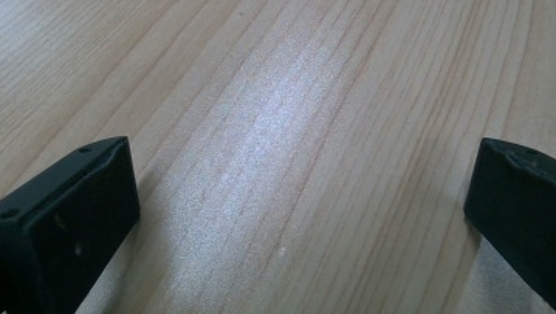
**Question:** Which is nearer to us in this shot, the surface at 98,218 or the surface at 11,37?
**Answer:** The surface at 98,218

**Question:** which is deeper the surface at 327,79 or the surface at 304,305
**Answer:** The surface at 327,79

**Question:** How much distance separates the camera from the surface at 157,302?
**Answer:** 8.6 centimeters

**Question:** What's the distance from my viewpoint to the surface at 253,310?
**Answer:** 8.6 centimeters

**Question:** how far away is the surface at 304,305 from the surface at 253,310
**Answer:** 1.3 centimeters

